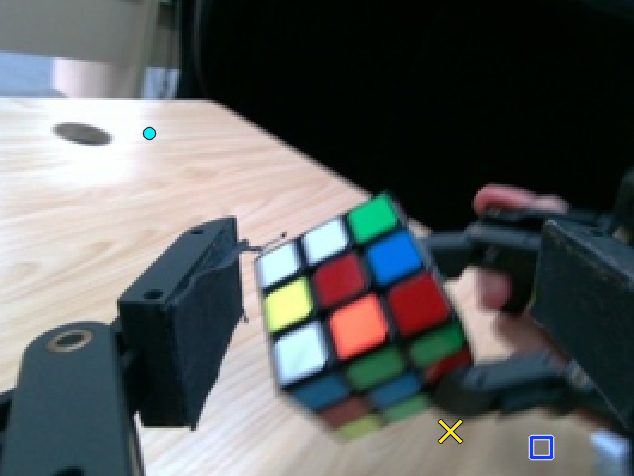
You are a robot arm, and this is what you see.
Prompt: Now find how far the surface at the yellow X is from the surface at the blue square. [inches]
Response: 2.8 in

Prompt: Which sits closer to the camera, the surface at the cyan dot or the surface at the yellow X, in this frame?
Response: The surface at the yellow X

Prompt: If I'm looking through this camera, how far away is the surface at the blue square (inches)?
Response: 11.1 in

